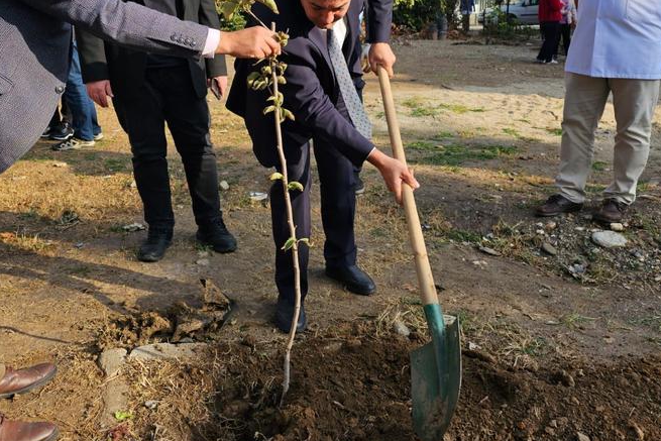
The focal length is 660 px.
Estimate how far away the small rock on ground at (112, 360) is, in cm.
255.1
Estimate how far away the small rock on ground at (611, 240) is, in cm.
363.5
